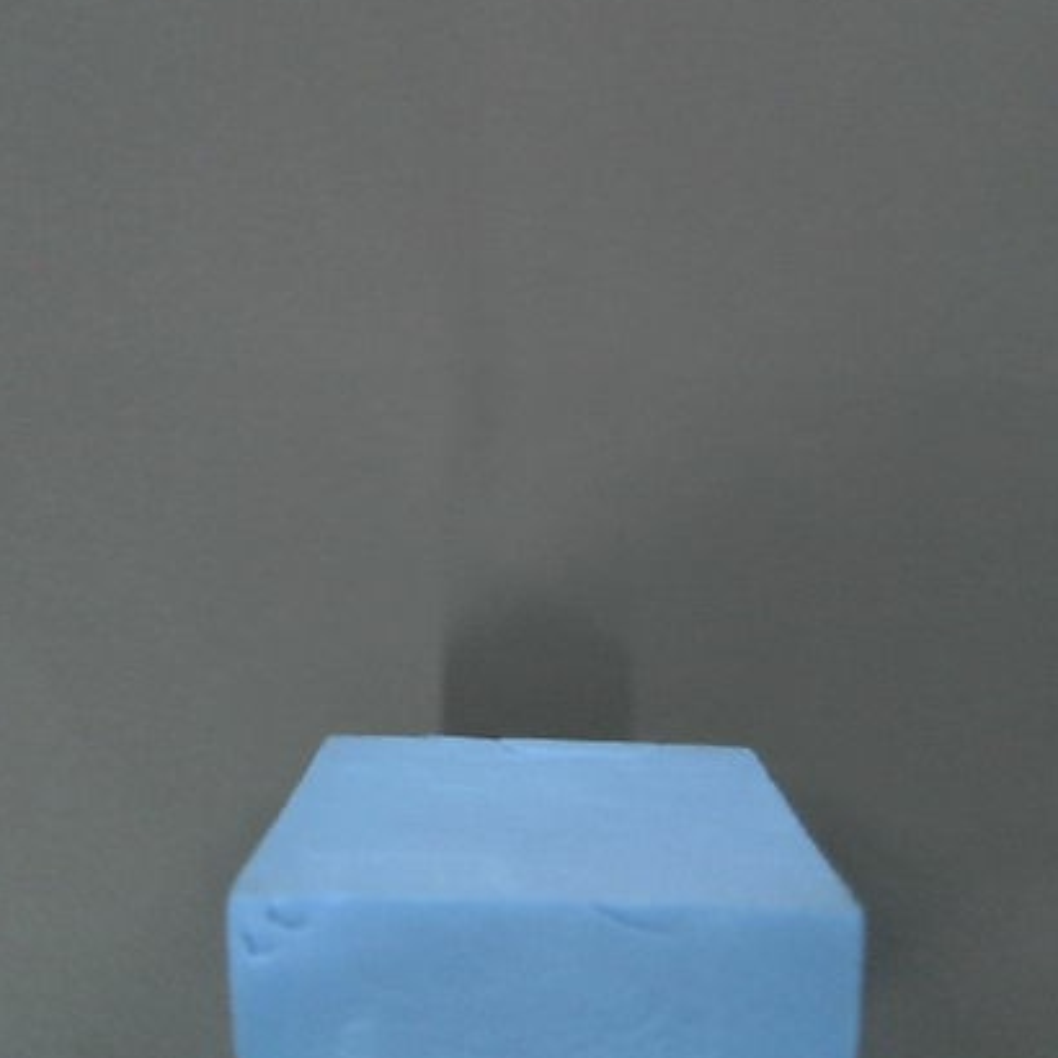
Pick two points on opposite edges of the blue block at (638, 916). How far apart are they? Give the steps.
Physical size ≈ 6.2 cm
Endpoints: (228, 916), (860, 916)
Apparent size = 860 - 228 = 632 px
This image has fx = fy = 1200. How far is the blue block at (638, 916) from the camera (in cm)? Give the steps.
Depth = focal length · physical size / apparent size = 1200 · 6.2 / 632 = 11.8 cm
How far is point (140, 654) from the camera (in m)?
0.199
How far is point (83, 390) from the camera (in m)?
0.197
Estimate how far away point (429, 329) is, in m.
0.194
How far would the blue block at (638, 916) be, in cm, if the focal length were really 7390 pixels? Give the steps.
Depth = focal length · physical size / apparent size = 7390 · 6.2 / 632 = 72.5 cm
